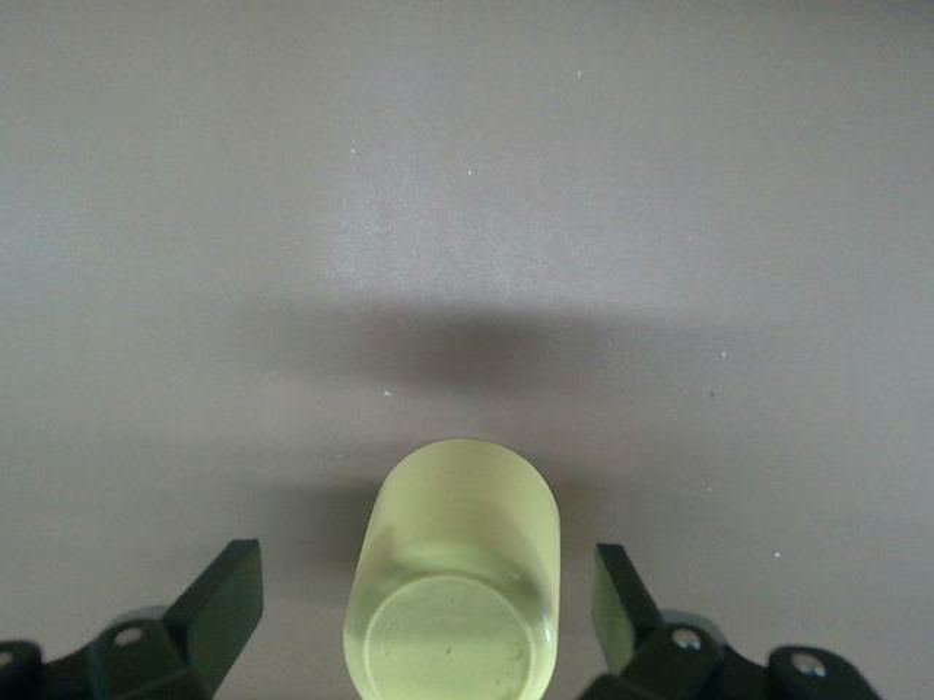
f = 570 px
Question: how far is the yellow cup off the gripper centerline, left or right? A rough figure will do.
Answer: Right: 6 millimetres

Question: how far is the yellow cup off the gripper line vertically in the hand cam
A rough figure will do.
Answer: Down: 3 millimetres

